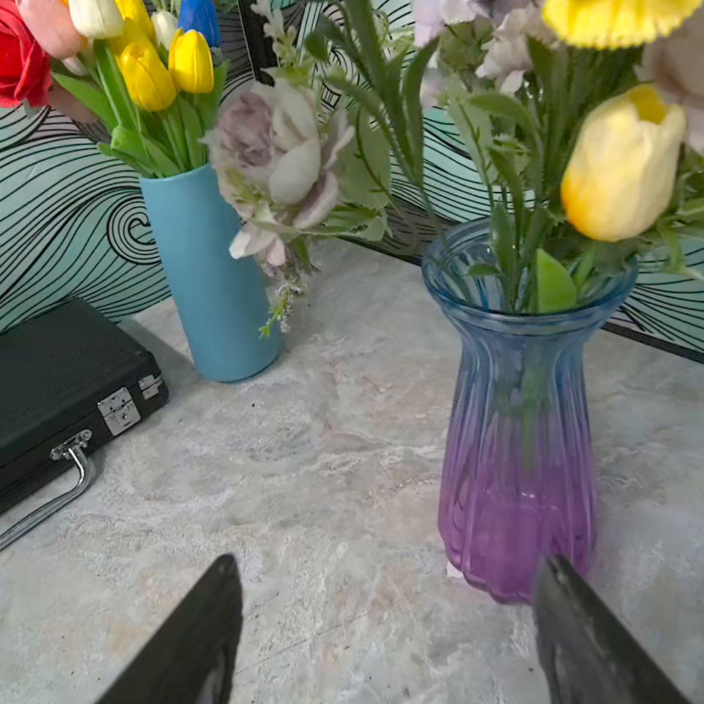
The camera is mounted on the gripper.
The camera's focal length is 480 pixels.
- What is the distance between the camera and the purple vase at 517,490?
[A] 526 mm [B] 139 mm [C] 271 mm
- [C] 271 mm
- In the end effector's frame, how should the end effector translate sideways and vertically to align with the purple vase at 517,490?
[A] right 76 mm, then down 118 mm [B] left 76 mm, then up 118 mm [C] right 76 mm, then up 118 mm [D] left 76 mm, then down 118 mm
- [A] right 76 mm, then down 118 mm
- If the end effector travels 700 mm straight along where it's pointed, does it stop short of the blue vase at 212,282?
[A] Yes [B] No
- [B] No
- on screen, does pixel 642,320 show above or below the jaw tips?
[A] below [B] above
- [B] above
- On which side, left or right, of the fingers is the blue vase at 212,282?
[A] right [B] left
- [B] left
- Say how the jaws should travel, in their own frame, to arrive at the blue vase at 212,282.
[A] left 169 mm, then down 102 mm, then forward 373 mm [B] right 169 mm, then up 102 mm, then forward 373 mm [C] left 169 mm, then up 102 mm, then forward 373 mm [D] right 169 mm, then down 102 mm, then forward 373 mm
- [A] left 169 mm, then down 102 mm, then forward 373 mm
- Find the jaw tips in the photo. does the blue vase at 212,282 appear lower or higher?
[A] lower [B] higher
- [B] higher
